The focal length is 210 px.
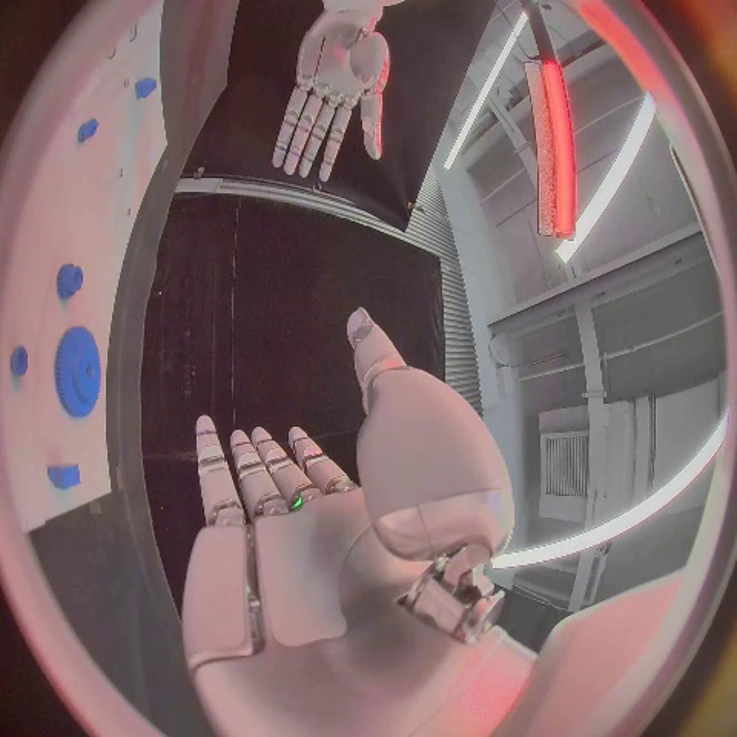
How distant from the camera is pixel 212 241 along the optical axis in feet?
2.154

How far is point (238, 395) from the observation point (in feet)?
2.402

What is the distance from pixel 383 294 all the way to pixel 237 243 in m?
0.737

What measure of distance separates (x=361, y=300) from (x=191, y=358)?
79.3cm

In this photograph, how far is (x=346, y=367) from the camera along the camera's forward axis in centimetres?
96.2

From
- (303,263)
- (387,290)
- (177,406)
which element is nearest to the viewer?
(177,406)

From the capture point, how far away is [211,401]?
680 mm

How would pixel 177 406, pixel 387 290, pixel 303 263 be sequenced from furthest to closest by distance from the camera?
pixel 387 290, pixel 303 263, pixel 177 406

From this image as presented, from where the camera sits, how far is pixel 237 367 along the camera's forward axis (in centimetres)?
73.0

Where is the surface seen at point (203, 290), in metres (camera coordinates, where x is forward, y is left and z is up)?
(0.653, 0.620, 0.243)

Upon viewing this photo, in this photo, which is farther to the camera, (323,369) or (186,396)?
(323,369)

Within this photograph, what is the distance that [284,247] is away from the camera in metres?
0.820

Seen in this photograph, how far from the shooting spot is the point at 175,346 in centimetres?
60.3

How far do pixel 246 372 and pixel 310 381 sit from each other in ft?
0.898

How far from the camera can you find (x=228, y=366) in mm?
714

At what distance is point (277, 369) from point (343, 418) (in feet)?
1.144

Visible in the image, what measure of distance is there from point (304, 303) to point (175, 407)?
641mm

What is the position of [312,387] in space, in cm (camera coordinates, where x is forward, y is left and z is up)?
(88.2, 21.2, -6.8)

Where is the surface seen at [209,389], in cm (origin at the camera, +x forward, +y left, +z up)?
(67.8, 59.1, -6.6)

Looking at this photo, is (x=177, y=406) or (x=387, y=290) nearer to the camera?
(x=177, y=406)

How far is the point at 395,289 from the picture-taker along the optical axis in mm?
1092

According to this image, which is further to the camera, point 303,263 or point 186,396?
point 303,263

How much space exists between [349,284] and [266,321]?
418mm
